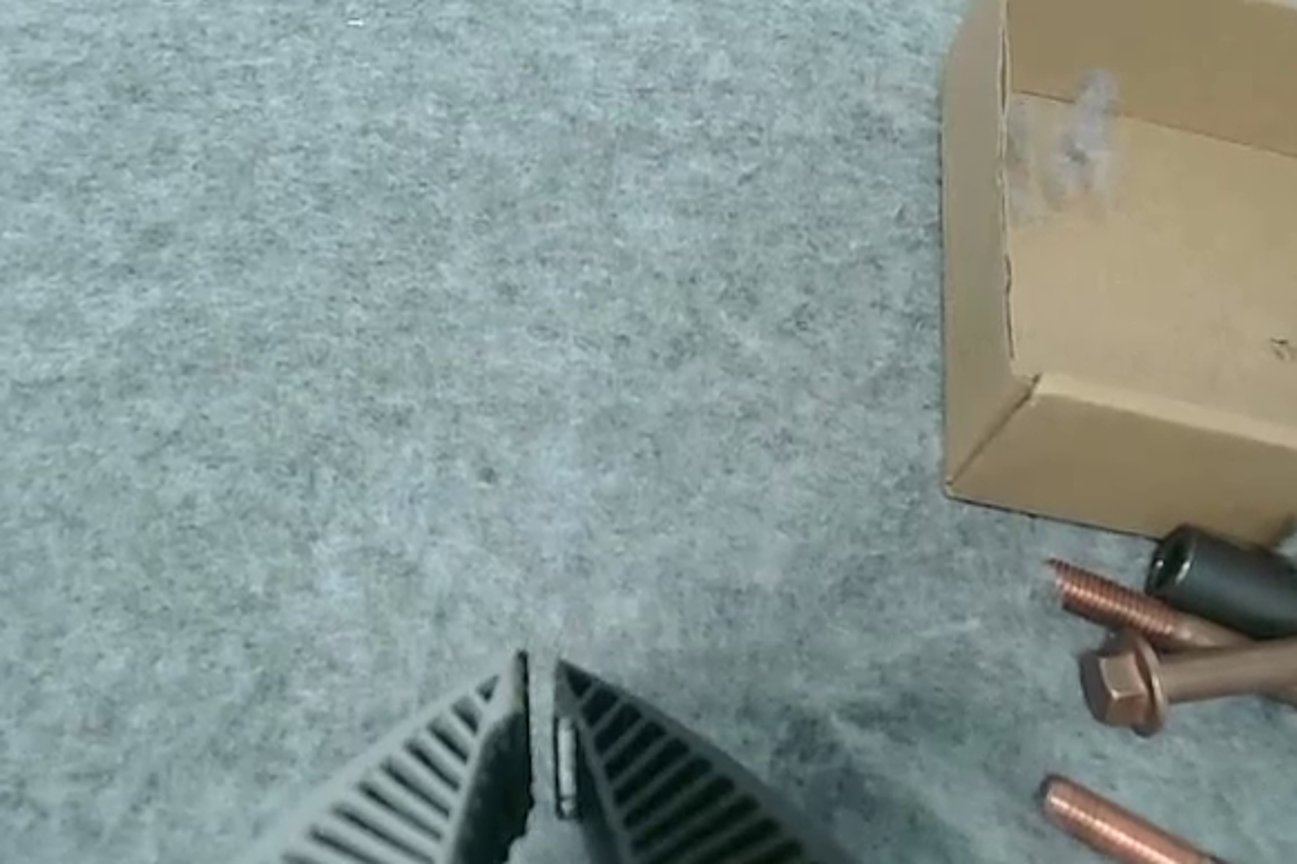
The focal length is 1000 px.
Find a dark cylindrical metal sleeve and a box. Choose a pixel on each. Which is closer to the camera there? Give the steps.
Dark cylindrical metal sleeve: pixel (1249, 590), depth ≈ 20.0 cm
Box: pixel (1153, 373), depth ≈ 24.8 cm
Comparison: 20.0 < 24.8
Closer to the camera: dark cylindrical metal sleeve
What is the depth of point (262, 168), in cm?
24.8
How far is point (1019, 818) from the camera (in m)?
0.184
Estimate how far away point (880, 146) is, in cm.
28.1
